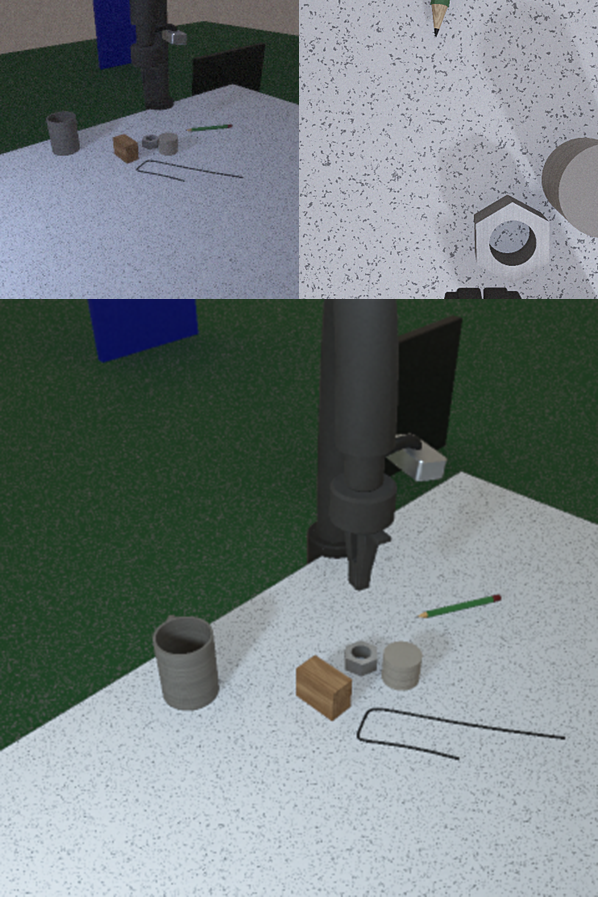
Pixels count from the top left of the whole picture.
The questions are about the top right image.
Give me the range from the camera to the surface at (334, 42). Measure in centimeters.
23.3 cm
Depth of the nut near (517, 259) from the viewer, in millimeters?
232 mm
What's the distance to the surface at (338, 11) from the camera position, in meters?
0.232 m
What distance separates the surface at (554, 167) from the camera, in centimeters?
21.9 cm
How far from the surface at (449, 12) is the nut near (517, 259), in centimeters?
13.9 cm
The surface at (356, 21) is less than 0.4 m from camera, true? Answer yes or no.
yes
